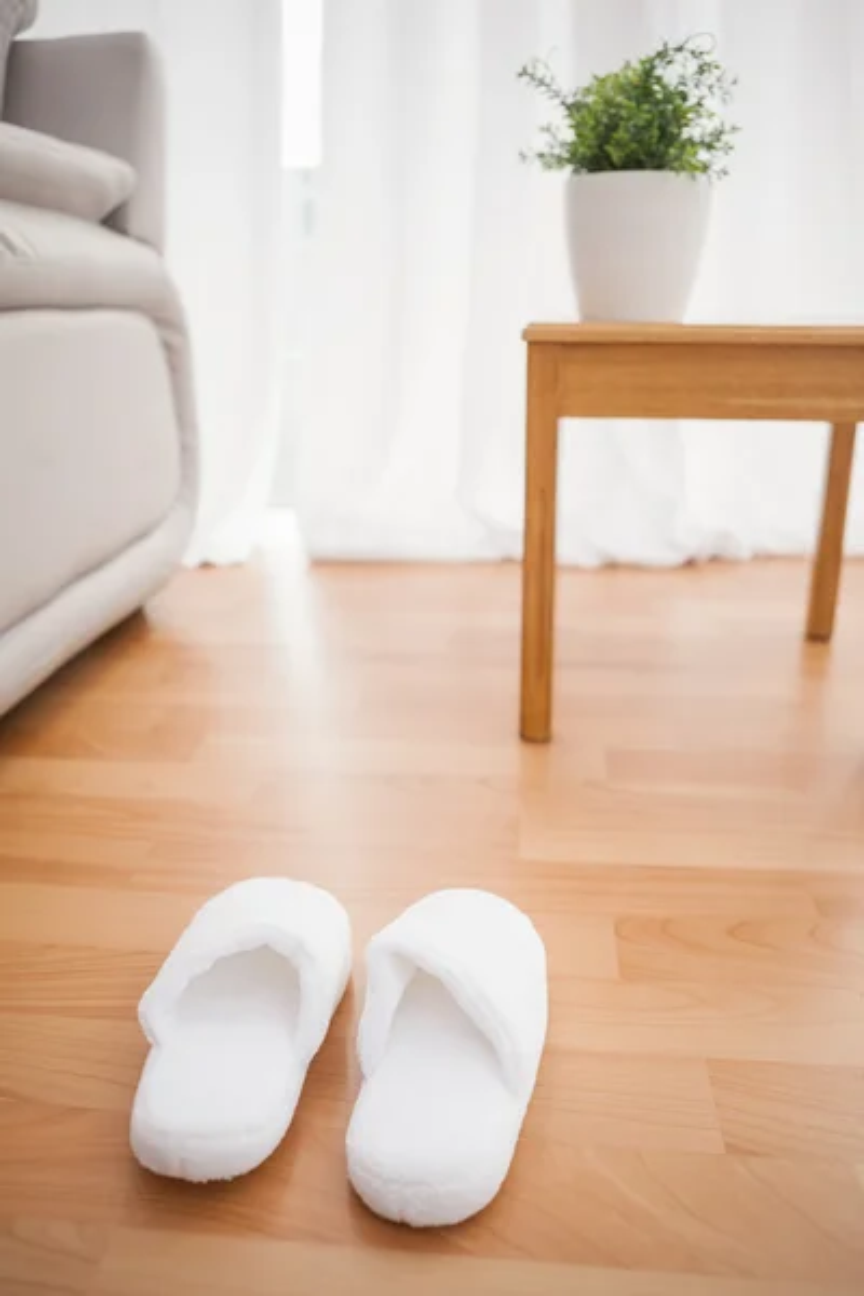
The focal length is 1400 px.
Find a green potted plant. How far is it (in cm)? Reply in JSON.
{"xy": [638, 176], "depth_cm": 127.5}
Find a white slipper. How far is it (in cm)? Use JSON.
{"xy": [448, 1055], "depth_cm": 89.0}
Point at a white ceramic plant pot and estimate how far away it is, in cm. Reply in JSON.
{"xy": [636, 243], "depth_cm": 129.5}
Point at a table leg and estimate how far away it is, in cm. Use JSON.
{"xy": [541, 545], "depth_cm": 128.8}
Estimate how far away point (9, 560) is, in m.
1.220
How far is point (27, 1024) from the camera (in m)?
0.965
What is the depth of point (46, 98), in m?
1.566
